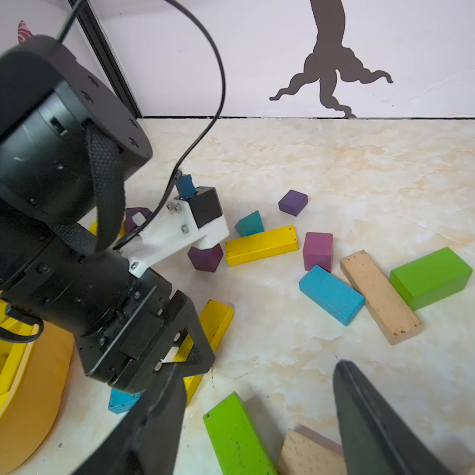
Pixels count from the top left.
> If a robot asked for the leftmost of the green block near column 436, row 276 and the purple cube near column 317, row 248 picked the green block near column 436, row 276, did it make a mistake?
Yes.
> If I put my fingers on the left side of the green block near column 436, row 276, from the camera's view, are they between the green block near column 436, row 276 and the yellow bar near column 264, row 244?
Yes.
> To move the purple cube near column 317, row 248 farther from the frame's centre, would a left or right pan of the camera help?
Left.
